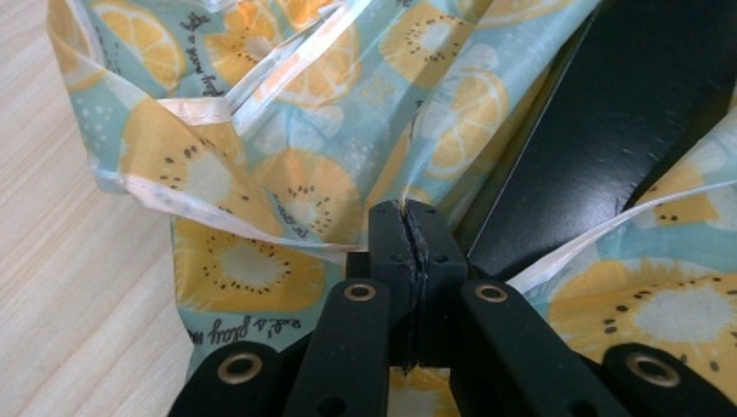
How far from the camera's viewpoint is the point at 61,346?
0.427 ft

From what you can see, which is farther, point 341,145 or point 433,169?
point 341,145

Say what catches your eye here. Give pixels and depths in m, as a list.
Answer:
- strap (607,131): 0.145 m
- printed bag (287,174): 0.147 m

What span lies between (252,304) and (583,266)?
0.106 metres

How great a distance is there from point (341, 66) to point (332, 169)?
5.0cm

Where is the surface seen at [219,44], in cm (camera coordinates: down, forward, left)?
(-7.0, 15.9, 6.3)

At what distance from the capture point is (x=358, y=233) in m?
0.137

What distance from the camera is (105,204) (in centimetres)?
14.9

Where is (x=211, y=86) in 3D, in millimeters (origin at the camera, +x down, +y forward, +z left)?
(-50, 154, 64)

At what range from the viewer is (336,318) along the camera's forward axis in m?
0.064

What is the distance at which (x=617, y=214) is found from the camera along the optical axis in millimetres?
132

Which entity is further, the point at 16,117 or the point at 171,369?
the point at 16,117

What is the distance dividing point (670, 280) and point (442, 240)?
0.301 ft

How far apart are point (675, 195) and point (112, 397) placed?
0.203 meters

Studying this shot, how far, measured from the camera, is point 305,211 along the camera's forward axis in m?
0.139

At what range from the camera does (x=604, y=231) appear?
0.125m

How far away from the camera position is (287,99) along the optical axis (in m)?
0.160
